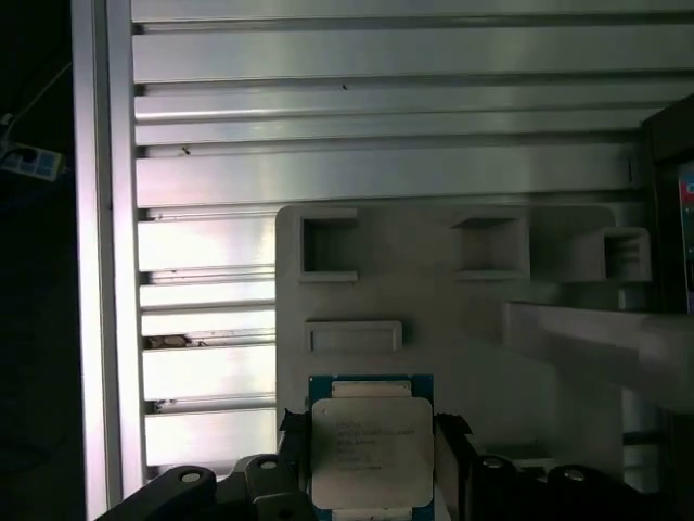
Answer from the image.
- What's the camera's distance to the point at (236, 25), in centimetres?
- ~27.5 cm.
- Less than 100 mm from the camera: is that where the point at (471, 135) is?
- No.
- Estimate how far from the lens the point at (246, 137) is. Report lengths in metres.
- ~0.272 m.
